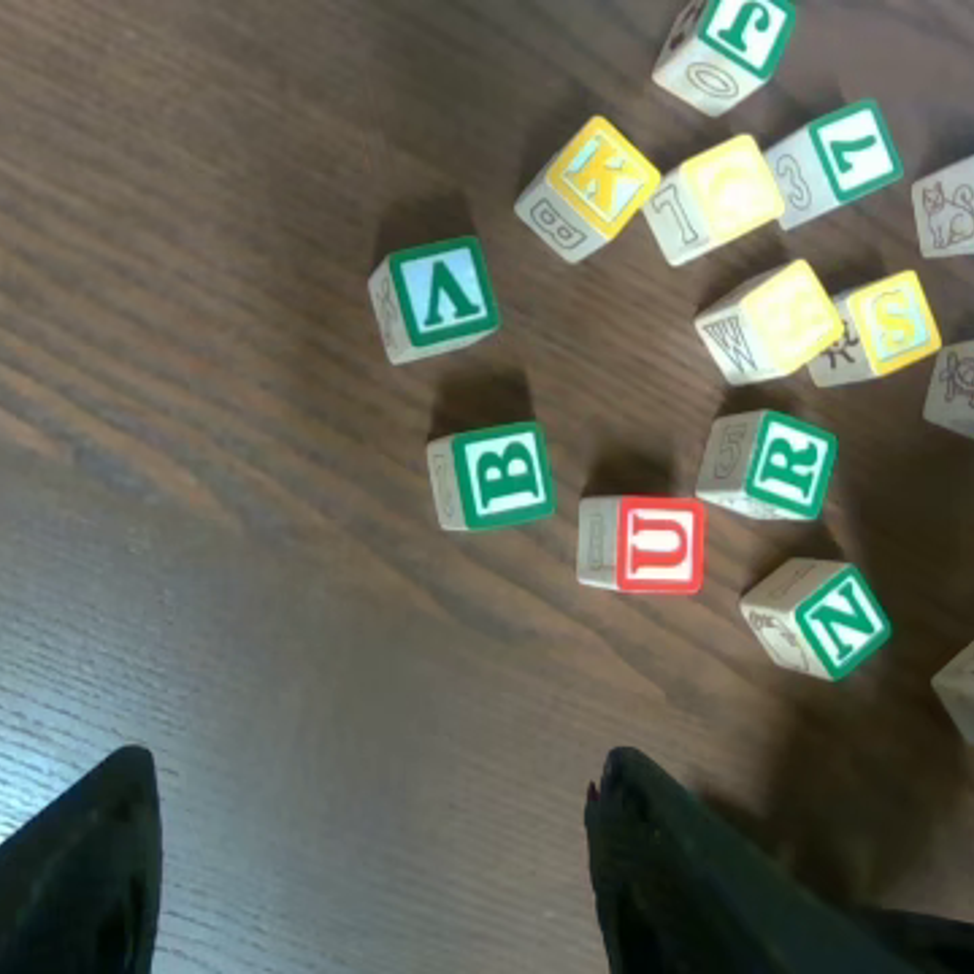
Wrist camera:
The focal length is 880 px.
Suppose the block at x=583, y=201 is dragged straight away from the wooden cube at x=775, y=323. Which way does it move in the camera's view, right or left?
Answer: left
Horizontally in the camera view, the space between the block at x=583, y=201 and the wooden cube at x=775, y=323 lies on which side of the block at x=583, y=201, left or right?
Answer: right
